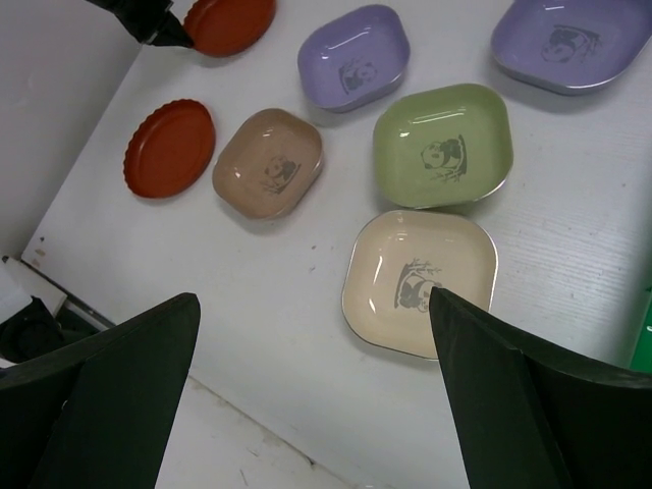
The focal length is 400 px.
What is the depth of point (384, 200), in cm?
47.1
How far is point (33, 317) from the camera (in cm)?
46.0
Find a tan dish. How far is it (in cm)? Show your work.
Pixel: (409, 252)
Edges: (351, 264), (490, 299)
Apparent size = sqrt((490 - 351)^2 + (299 - 264)^2) = 143 px
True size ≈ 14.7 cm
Distance = focal length * true size / apparent size = 400 * 14.7 / 143 = 41.1 cm
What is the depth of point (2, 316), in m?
0.433
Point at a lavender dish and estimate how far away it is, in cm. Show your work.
Pixel: (351, 61)
Edges: (302, 82), (406, 37)
Apparent size = sqrt((406 - 302)^2 + (82 - 37)^2) = 113 px
True size ≈ 14.3 cm
Distance = focal length * true size / apparent size = 400 * 14.3 / 113 = 50.6 cm
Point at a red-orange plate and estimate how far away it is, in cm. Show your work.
Pixel: (170, 148)
Edges: (131, 189), (208, 112)
Apparent size = sqrt((208 - 131)^2 + (189 - 112)^2) = 109 px
True size ≈ 17.2 cm
Distance = focal length * true size / apparent size = 400 * 17.2 / 109 = 63.1 cm
